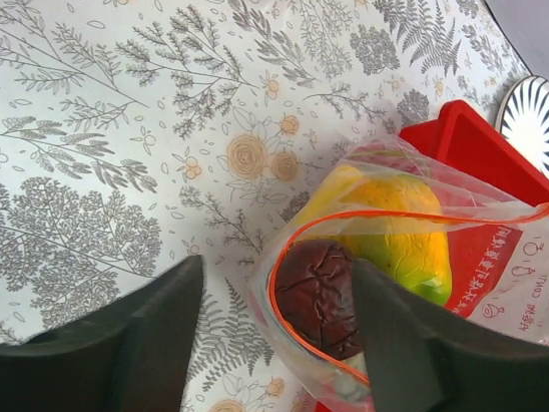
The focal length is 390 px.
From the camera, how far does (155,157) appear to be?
12.19 inches

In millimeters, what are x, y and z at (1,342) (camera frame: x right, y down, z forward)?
(-182, 91, 258)

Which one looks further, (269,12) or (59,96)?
(269,12)

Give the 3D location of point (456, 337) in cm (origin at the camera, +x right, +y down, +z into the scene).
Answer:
(3.4, 2.5, 7.3)

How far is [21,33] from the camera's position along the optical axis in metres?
0.262

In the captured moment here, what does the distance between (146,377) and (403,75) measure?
0.448 m

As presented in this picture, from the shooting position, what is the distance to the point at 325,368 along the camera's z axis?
19.3 cm

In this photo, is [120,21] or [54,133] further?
[120,21]

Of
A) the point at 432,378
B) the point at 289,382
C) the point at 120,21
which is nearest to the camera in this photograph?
the point at 432,378

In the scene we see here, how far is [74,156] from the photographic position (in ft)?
0.918

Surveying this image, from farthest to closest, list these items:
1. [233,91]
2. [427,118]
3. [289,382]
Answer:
[427,118] → [289,382] → [233,91]

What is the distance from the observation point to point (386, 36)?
0.437 m

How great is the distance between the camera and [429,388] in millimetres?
67

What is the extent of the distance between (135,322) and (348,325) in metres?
0.142

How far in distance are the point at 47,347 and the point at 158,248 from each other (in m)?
0.255

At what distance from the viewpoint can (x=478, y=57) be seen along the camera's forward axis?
20.80 inches

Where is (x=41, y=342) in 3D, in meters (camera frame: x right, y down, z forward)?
(-0.043, 0.025, 0.071)

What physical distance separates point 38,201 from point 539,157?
678 millimetres

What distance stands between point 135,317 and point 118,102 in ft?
0.809

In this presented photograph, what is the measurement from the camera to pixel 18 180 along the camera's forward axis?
26.3cm

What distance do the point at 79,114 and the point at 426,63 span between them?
38.9 centimetres

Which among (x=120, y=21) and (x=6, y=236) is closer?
(x=6, y=236)

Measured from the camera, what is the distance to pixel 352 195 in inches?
9.88
